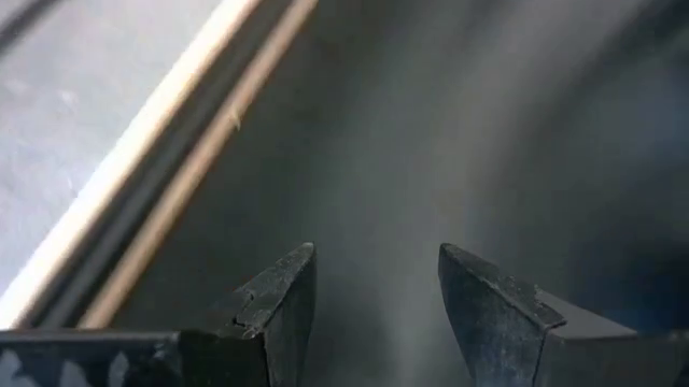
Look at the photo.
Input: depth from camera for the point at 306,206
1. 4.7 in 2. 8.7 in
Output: 2
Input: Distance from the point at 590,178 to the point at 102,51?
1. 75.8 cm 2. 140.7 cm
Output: 2
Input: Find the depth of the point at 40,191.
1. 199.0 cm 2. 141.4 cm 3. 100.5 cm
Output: 3
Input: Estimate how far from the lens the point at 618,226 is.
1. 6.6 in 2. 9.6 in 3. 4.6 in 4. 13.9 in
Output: 2
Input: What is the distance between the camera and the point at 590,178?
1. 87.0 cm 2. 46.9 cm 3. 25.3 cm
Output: 3
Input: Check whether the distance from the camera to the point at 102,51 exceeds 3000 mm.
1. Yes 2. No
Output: 2
